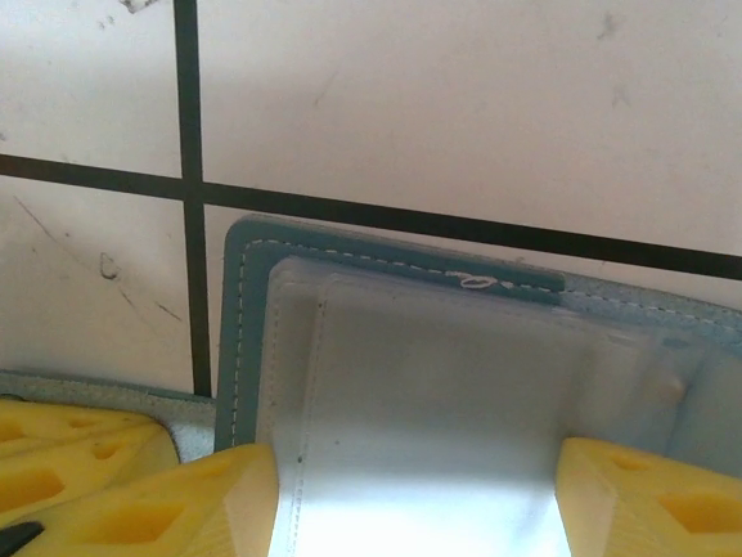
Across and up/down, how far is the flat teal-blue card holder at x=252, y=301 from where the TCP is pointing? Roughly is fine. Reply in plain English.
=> 30 mm left and 28 mm up to line up with the flat teal-blue card holder at x=252, y=301.
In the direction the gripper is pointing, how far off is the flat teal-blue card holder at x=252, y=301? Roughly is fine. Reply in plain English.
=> The flat teal-blue card holder at x=252, y=301: 12 mm.
